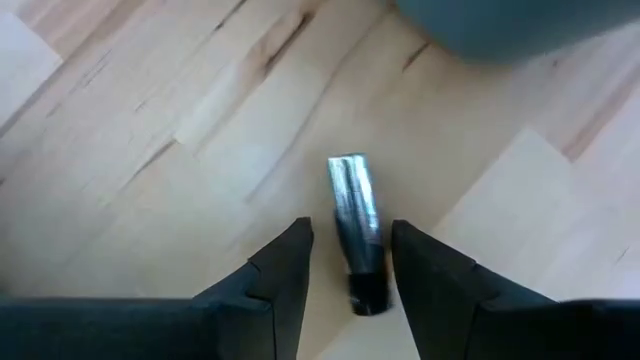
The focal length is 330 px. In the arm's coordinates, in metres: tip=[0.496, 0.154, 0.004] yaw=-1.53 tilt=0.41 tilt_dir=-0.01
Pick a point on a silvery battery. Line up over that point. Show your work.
Silvery battery: at (352, 225)
Spot straight below the gripper: (352, 239)
Gap right in the image ≈ -0.002 m
Gap up in the image ≈ 0.006 m
Image right, in the arm's axes = (cos(yaw), sin(yaw)) = (cos(-1.53), sin(-1.53)) = (0.041, -0.999)
Image up, in the arm's axes = (-sin(yaw), cos(yaw)) = (0.999, 0.041)
Move = gap right * image right + gap up * image up = -0.002 * (0.041, -0.999) + 0.006 * (0.999, 0.041) = (0.006, 0.002) m
New position = tip + move = (0.496, 0.154) + (0.006, 0.002) = (0.502, 0.156) m
Length of the move = sqrt(0.006^2 + 0.002^2) = 0.006 m
Lined up before moving (within 0.02 m)? 0.006 < 0.02, so yes
